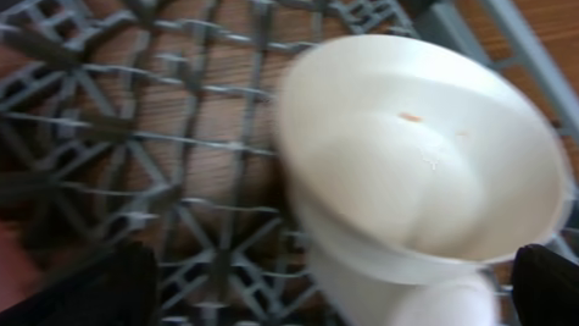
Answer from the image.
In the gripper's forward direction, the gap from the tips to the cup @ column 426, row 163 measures 0.097 metres.
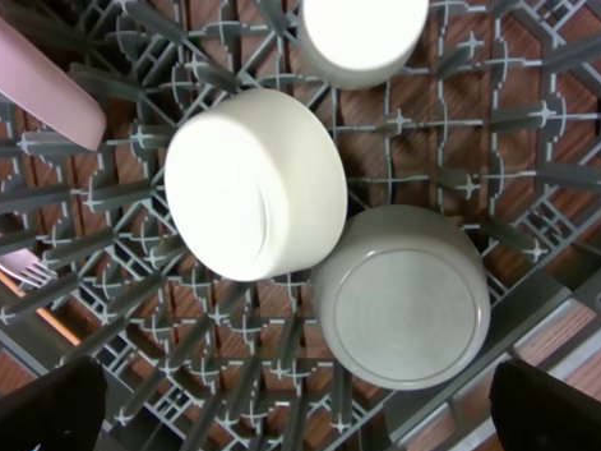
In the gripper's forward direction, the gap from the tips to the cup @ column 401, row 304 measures 0.130 metres.
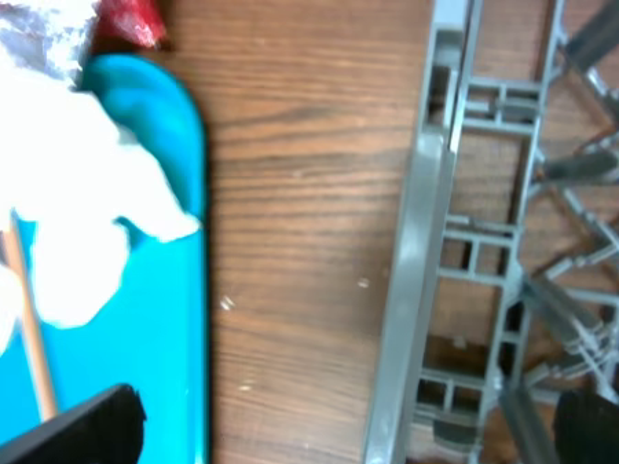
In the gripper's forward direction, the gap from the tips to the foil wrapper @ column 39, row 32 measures 0.152 metres.
